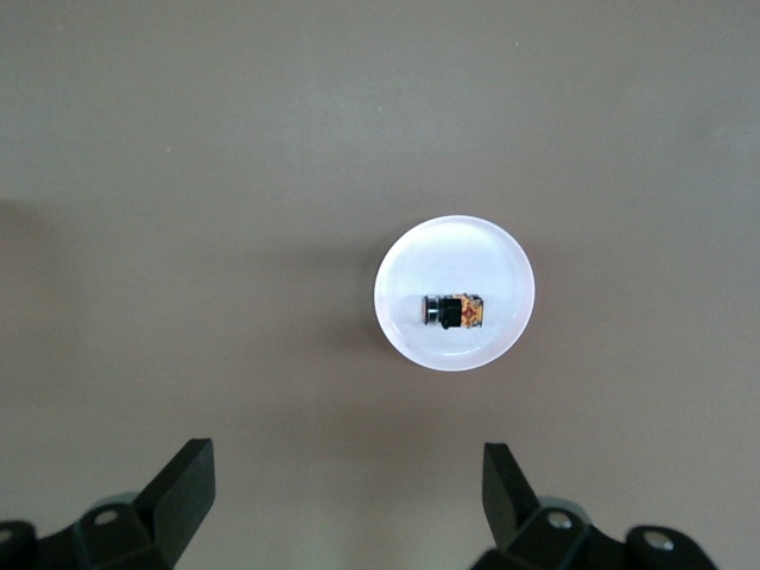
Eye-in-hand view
To be level with the plate at [449, 254], the gripper must still advance 15 inches.
To line up with the plate at [449, 254], the gripper must shift right.
